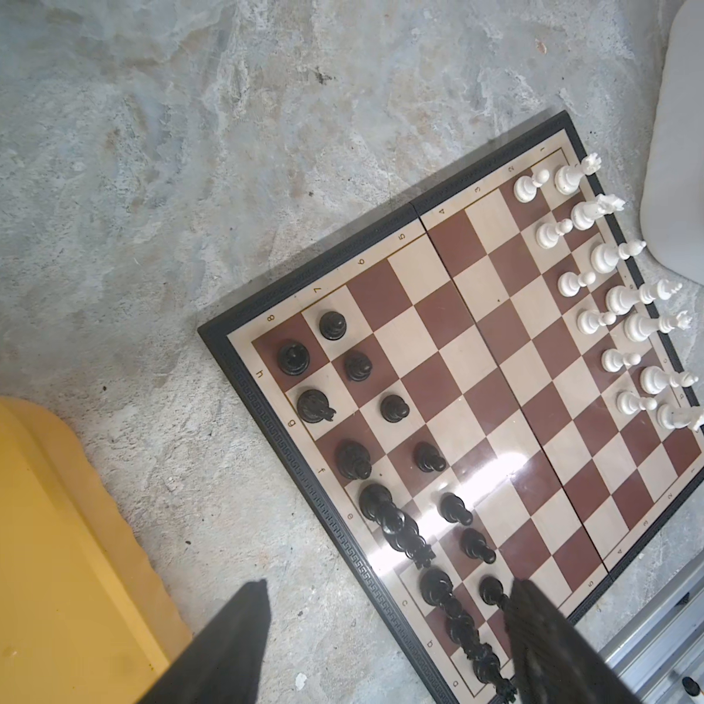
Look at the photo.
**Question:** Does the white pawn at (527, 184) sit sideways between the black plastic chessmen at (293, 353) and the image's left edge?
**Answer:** no

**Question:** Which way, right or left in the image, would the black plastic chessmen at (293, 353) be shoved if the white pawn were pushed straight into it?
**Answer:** left

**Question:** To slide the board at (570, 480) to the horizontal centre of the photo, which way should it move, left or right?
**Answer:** left

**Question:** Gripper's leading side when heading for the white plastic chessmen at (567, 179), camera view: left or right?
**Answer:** right

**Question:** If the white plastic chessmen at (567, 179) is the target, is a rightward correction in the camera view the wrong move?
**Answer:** no

